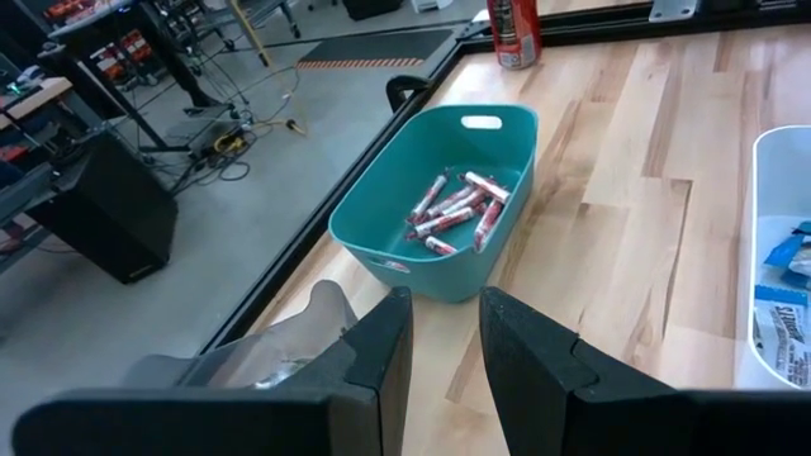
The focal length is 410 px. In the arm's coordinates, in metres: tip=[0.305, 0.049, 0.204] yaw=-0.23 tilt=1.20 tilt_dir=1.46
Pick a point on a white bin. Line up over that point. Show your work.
White bin: at (778, 190)
Going straight down, the gripper lands: below the picture
Error right in the picture ≈ 0.222 m
Error up in the picture ≈ 0.173 m
Picture right, in the arm's axes = (cos(yaw), sin(yaw)) = (cos(-0.23), sin(-0.23)) = (0.974, -0.228)
Picture up, in the arm's axes = (-sin(yaw), cos(yaw)) = (0.228, 0.974)
Move = error right × picture right + error up × picture up = 0.222 × (0.974, -0.228) + 0.173 × (0.228, 0.974) = (0.256, 0.118) m
Goal = tip + move = (0.305, 0.049) + (0.256, 0.118) = (0.561, 0.167) m
Distance to move = √(0.256² + 0.118²) = 0.282 m
Lined up already (within 0.02 m)? 0.282 ≥ 0.02, so no
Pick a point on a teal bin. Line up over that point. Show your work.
Teal bin: at (458, 138)
Going straight down, the gripper lands: below the picture
Error right in the picture ≈ -0.001 m
Error up in the picture ≈ 0.345 m
Picture right, in the arm's axes = (cos(yaw), sin(yaw)) = (cos(-0.23), sin(-0.23)) = (0.974, -0.228)
Picture up, in the arm's axes = (-sin(yaw), cos(yaw)) = (0.228, 0.974)
Move = error right × picture right + error up × picture up = -0.001 × (0.974, -0.228) + 0.345 × (0.228, 0.974) = (0.078, 0.336) m
Goal = tip + move = (0.305, 0.049) + (0.078, 0.336) = (0.383, 0.385) m
Distance to move = √(0.078² + 0.336²) = 0.345 m
Lined up already (within 0.02 m)? 0.345 ≥ 0.02, so no
